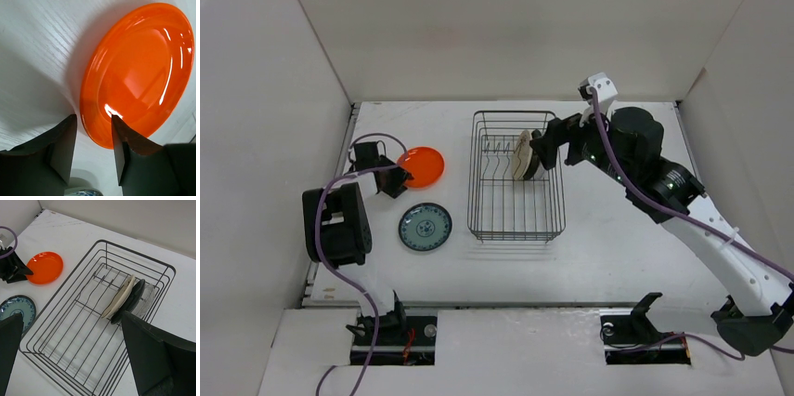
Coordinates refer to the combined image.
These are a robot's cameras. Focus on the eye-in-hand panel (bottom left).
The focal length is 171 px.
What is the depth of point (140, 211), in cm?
57.4
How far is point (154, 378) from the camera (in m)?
0.086
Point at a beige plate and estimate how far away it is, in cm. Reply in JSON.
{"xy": [119, 297], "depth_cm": 43.3}
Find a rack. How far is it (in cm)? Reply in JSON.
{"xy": [81, 318], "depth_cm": 54.4}
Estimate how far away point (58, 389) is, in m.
0.461
